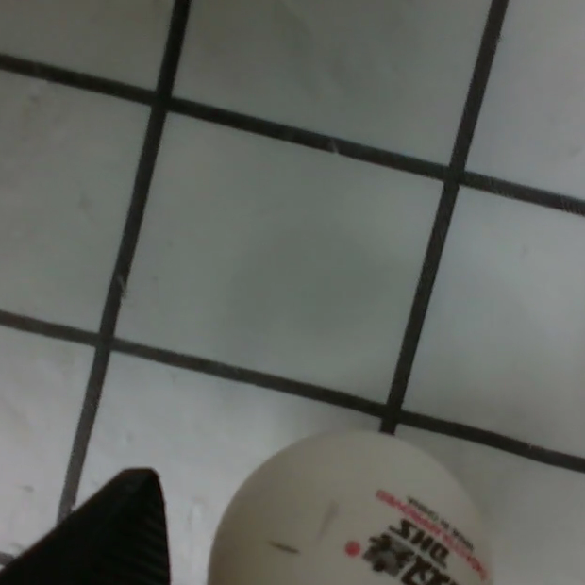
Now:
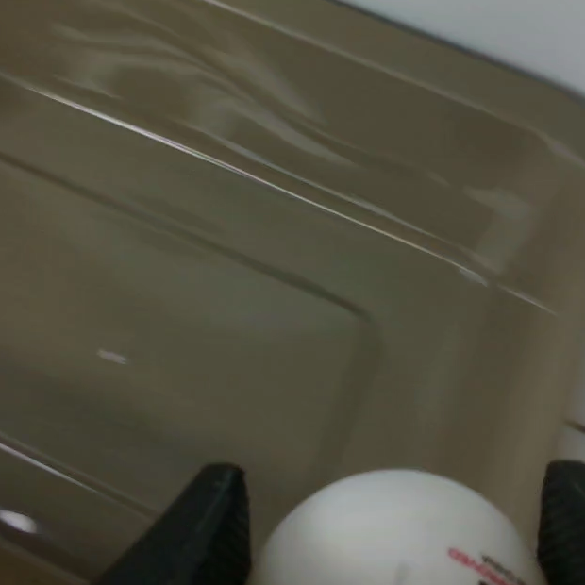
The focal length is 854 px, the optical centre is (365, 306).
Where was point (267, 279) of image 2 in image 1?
out of view
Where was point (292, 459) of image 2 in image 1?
out of view
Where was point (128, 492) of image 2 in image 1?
out of view
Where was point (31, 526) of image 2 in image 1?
out of view
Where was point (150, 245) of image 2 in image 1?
out of view
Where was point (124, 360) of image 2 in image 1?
out of view
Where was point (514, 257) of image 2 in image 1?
out of view
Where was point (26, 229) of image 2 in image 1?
out of view
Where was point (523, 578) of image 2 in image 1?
on the gripper
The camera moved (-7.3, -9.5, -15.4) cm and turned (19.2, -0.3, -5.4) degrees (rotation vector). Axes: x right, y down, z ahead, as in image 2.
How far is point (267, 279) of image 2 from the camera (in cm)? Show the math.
Same point in image 1: out of view, so can't triangulate
Depth by eye ≈ 33.2 cm
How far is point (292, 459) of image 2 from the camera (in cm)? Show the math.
Same point in image 1: out of view, so can't triangulate
Depth by eye ≈ 31.7 cm
